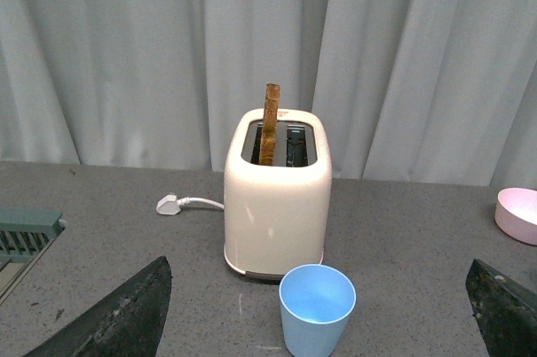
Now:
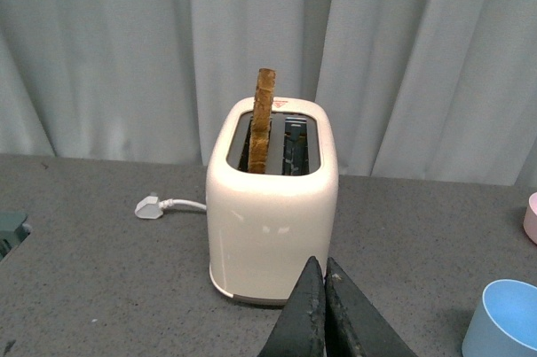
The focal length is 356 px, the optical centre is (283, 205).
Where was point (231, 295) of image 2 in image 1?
[243, 272]
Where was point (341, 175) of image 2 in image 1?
[335, 178]
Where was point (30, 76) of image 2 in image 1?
[63, 94]
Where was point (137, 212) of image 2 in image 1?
[158, 208]
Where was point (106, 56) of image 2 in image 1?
[130, 75]
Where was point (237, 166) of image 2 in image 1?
[250, 161]
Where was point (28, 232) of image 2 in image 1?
[63, 227]
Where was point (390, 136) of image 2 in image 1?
[378, 143]
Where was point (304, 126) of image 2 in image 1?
[302, 132]
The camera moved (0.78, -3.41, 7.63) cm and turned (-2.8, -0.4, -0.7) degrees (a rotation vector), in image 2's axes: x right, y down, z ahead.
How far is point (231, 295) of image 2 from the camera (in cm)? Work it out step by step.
Match in image 1: (243, 272)
Lens distortion: small
With the camera's turn undone = (243, 272) rotated by (2.8, 0.4, 0.7) degrees = (245, 254)
Shift in y = 254 − 295 = -41 px
Pixels from centre = 254 − 205 = 49 px
Depth = (focal length × move down − pixels from centre × move ahead) / shift = (356 × (-3.41) − 49 × 7.63) / (-41) = (-1213.96 − 373.87) / (-41) = -1587.83 / (-41) = 38.7 cm
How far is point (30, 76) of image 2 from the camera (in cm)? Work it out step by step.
Match in image 1: (63, 94)
Lens distortion: small
With the camera's turn undone = (63, 94) rotated by (2.8, 0.4, 0.7) degrees = (64, 72)
Shift in x = 64 − 30 = 34 px
Pixels from centre = 64 − 283 = -219 px
Depth = (focal length × move right − pixels from centre × move ahead) / shift = (356 × 0.78 − (-219) × 7.63) / 34 = (277.68 − (-1670.97)) / 34 = 1948.65 / 34 = 57.3 cm
